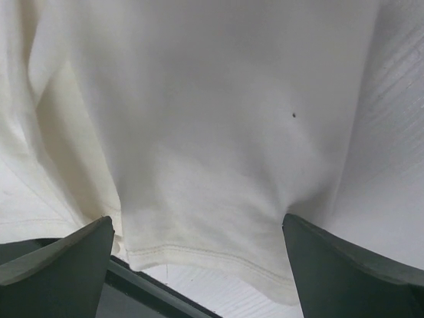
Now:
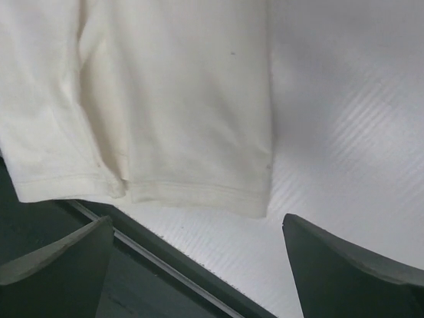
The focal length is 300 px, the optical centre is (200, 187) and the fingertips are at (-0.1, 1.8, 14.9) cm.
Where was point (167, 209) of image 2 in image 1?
[173, 265]
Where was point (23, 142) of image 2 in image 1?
out of view
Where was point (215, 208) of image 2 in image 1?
[237, 276]
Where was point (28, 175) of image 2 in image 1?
out of view
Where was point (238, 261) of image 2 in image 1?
[255, 314]
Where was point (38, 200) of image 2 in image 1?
[6, 241]
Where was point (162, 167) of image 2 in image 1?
[169, 230]
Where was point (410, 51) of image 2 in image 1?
out of view
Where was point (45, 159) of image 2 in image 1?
[6, 201]
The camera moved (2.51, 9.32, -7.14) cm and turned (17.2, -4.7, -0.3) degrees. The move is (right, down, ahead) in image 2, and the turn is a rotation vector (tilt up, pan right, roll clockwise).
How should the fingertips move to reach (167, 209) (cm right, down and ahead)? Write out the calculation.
Match in image 1: (173, 265)
Lens distortion: small
Corrected for the turn = (173, 265) rotated by (-17.2, 4.7, 0.3) degrees = (195, 372)
Disparity in y = 372 - 209 = 163 px
Pixels from centre = 372 - 187 = 185 px
Depth = (focal length * move down - pixels from centre * move ahead) / disparity = (300 * 9.32 - 185 * (-7.14)) / 163 = (2796 - (-1320.9)) / 163 = 4116.9 / 163 = 25.3 cm
Right of the camera = (x - centre x) * depth / focal length = (167 - 200) * 25.3 / 300 = -2.8 cm
Down from the camera = (y - centre y) * depth / focal length = (209 - 187) * 25.3 / 300 = 1.9 cm
From the fingertips = (right, down, depth) - fingertips = (-2.8, 1.9, 25.3) - (-0.1, 1.8, 14.9) = (-2.7, 0.1, 10.4) cm
If I closed now, would that point be between the fingertips? no
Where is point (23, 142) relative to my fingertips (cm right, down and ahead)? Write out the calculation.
Match in image 1: out of view, so can't triangulate
Depth by eye: about 27.1 cm
Right of the camera: about -16.2 cm
Down from the camera: about -4.1 cm
From the fingertips = (right, down, depth) - fingertips = (-16.2, -4.1, 27.1) - (-0.1, 1.8, 14.9) = (-16.1, -5.9, 12.2) cm
If I closed now, would that point be between the fingertips? no
